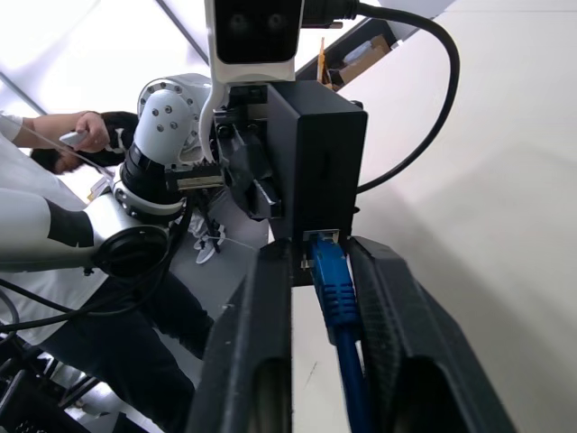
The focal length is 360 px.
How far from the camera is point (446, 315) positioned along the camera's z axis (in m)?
0.068

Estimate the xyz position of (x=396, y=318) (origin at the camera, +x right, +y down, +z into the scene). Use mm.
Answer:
(20, 18, 63)

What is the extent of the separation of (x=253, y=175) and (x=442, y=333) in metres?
0.073

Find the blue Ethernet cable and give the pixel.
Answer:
[334,290]

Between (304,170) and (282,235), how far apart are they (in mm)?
27

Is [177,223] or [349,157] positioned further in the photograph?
[177,223]

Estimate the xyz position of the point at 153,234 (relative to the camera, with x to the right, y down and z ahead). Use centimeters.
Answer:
(-11.4, 1.6, 31.1)

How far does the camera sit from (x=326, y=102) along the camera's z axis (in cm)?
9.6

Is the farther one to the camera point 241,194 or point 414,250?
point 414,250

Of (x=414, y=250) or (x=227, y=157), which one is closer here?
(x=227, y=157)

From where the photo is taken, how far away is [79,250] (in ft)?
0.932

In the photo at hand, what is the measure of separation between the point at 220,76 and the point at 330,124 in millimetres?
92

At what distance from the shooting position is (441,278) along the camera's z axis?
0.690 feet

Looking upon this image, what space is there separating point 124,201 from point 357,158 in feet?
0.854

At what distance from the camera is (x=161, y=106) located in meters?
0.246

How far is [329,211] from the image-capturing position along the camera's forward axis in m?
0.100

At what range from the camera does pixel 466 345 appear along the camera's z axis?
2.47 inches

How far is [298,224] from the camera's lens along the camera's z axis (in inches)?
3.96
